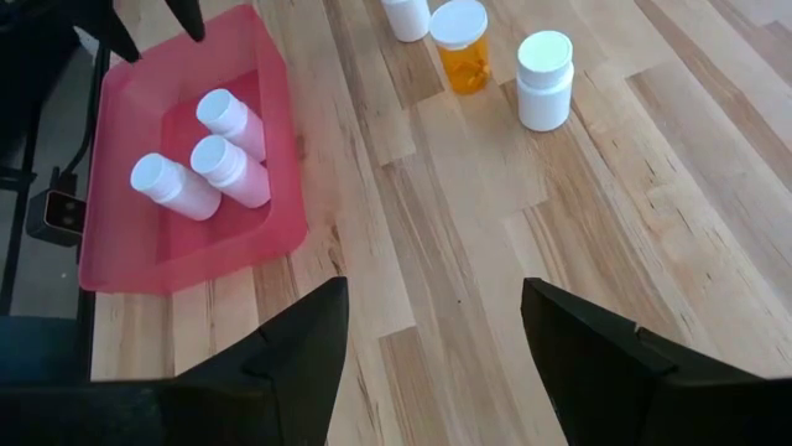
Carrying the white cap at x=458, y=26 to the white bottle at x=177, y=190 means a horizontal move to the left in the frame.
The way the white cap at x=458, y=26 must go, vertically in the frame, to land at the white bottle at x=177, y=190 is down.
